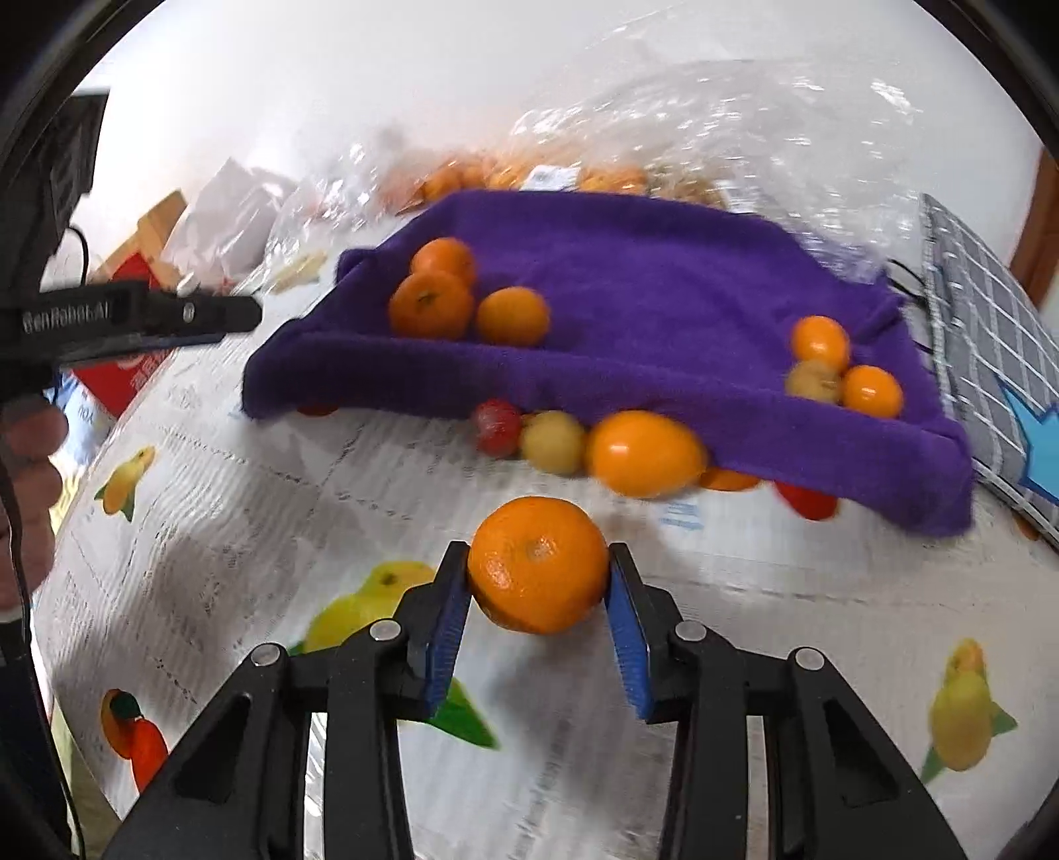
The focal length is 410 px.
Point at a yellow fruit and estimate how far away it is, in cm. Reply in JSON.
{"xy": [553, 442], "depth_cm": 14.9}
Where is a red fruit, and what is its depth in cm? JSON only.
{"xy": [497, 427], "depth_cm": 15.7}
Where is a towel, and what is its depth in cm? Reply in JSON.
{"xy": [662, 284], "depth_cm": 23.3}
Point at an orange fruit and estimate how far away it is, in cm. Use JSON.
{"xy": [646, 453], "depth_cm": 13.6}
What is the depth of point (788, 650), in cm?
10.9
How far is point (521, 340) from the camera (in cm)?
18.7
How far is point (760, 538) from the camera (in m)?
0.137
